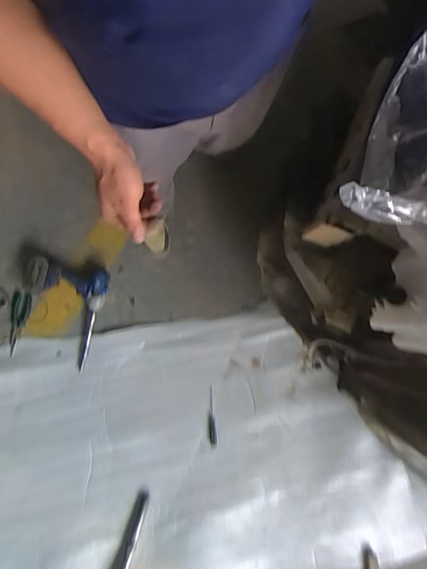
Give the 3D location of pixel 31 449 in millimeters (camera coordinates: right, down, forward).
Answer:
(-557, 496, 1165)

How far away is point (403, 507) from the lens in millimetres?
1240

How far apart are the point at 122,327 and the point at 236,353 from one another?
1.245 feet

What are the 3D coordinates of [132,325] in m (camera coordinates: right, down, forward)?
(-0.265, 0.129, 1.228)

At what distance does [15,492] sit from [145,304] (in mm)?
666

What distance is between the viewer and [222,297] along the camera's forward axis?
1268 millimetres

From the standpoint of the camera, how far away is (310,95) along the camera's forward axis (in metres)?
0.925

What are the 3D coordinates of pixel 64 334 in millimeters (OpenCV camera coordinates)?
(-492, 161, 1229)

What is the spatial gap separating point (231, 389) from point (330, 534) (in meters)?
0.501

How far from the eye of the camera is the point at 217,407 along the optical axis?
1.227 m

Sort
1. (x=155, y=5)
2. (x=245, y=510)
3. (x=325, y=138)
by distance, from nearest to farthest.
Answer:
(x=155, y=5) → (x=325, y=138) → (x=245, y=510)

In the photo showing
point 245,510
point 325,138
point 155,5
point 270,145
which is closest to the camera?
point 155,5

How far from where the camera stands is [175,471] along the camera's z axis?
1185mm

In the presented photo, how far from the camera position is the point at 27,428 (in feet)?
3.813

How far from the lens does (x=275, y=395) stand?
123.5 centimetres

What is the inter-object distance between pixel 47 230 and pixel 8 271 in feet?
0.606

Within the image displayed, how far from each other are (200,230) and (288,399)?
0.608 metres

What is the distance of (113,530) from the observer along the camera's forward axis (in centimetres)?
116.9

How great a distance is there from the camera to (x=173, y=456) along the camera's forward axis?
1187 mm

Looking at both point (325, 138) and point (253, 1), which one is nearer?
point (253, 1)

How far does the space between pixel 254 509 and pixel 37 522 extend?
2.130 feet

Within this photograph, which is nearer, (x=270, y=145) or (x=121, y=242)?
(x=270, y=145)

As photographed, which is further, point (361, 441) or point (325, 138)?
point (361, 441)
